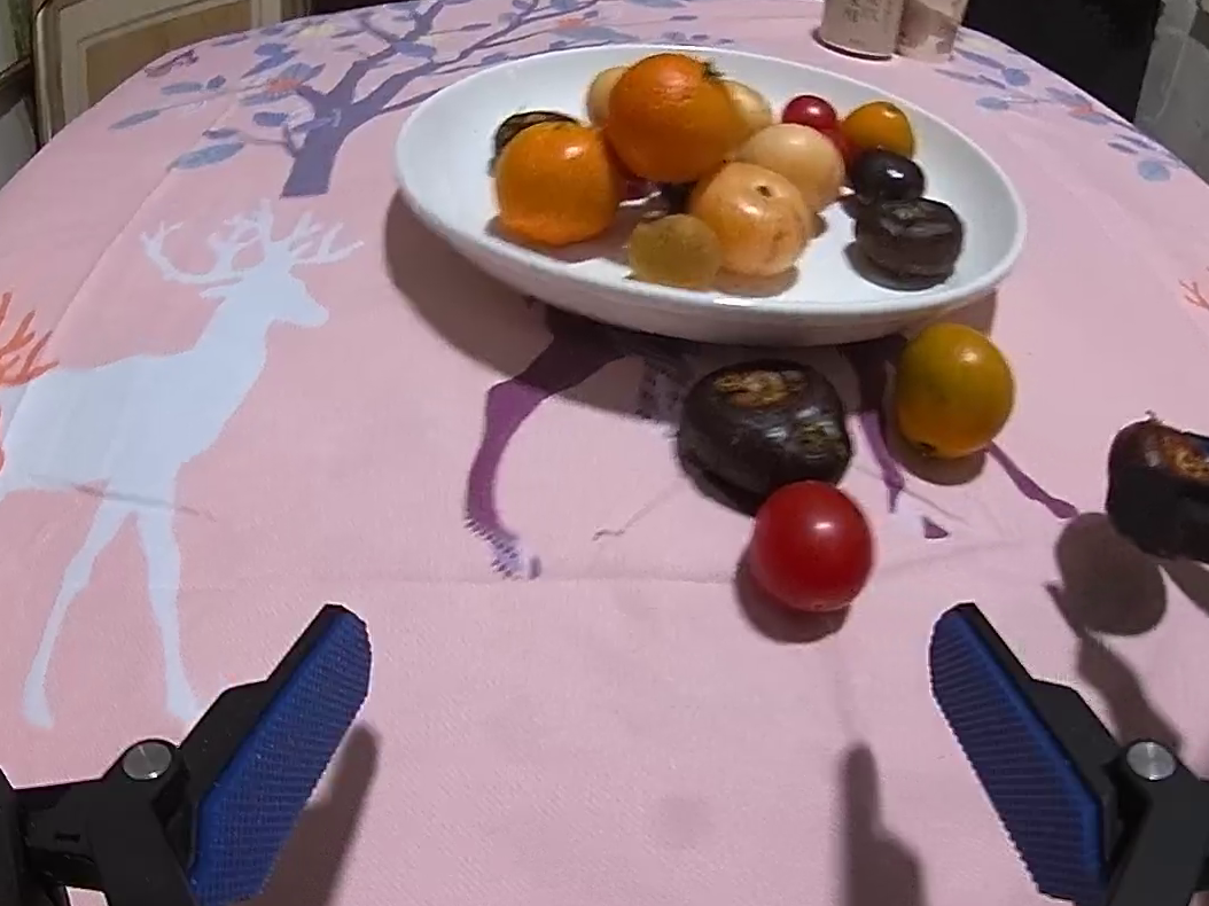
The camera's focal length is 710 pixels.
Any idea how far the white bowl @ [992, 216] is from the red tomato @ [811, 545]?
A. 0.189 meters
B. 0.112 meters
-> A
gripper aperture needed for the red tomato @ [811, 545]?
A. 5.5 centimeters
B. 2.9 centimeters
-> B
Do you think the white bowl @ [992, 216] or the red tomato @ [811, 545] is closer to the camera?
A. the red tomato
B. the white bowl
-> A
